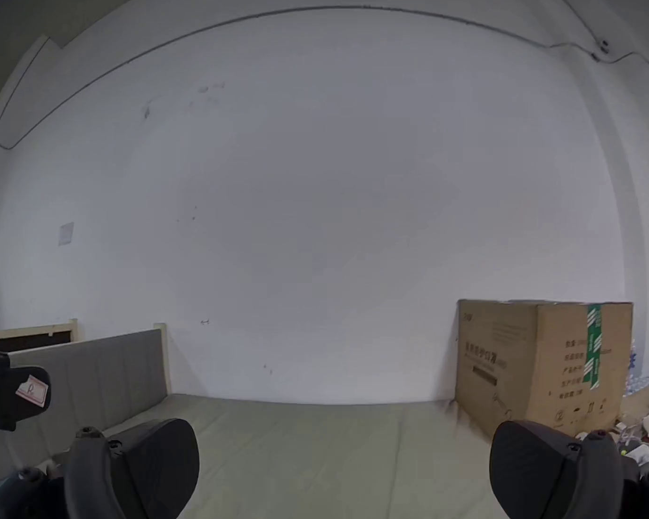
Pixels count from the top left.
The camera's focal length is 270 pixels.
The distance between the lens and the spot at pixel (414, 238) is 122.3 centimetres.
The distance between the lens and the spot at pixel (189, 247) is 131.4 centimetres.
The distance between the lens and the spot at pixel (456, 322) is 115.5 centimetres.
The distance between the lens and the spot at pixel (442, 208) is 122.7 centimetres.
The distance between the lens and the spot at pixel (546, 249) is 114.5 centimetres.
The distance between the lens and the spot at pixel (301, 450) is 72.1 centimetres.
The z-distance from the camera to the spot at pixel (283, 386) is 117.8 centimetres.
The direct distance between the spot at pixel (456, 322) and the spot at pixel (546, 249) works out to 69.7 centimetres.
